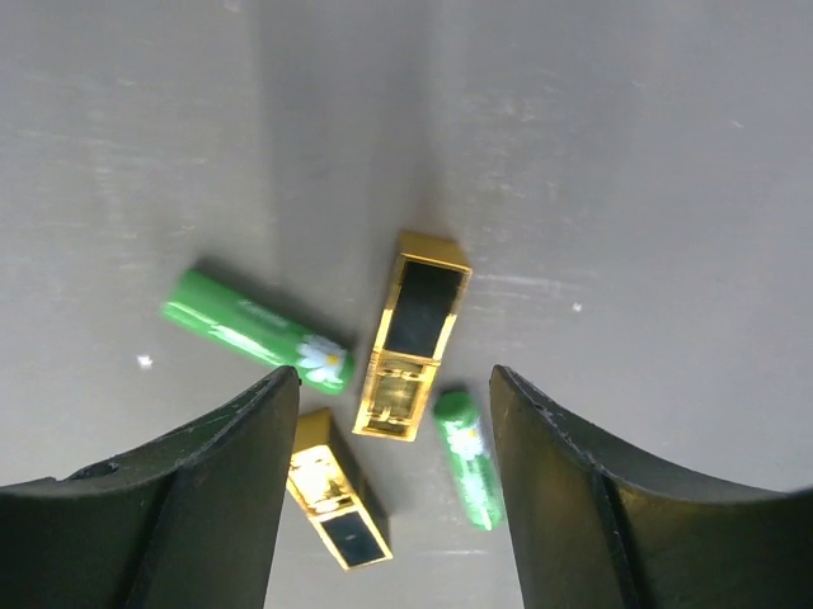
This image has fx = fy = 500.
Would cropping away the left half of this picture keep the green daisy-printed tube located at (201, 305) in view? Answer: no
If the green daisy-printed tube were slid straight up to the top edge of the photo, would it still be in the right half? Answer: no
